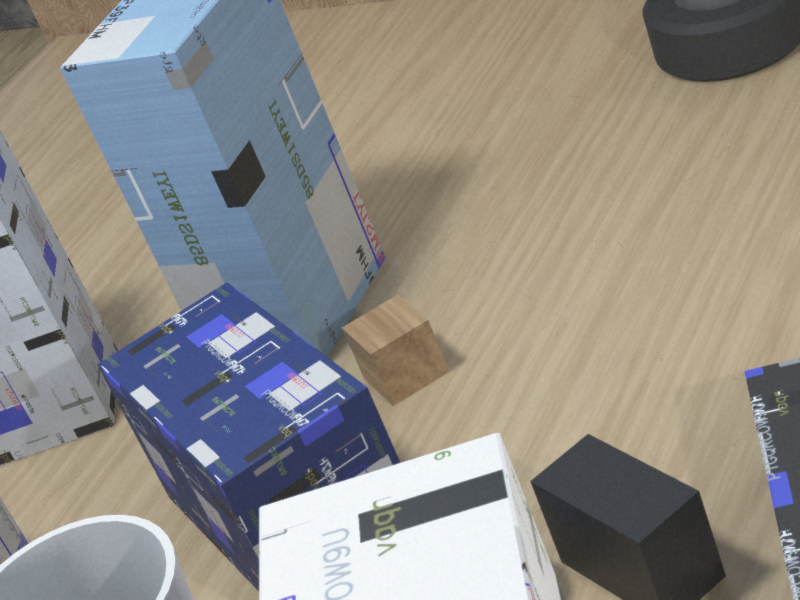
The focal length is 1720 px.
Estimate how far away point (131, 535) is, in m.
0.587
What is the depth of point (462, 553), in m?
0.354
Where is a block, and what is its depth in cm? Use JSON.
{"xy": [628, 524], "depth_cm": 59.4}
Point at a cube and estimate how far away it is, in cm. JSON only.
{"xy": [395, 349], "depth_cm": 75.7}
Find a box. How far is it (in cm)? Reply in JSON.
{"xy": [242, 417], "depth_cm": 65.7}
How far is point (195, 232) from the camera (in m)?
0.779
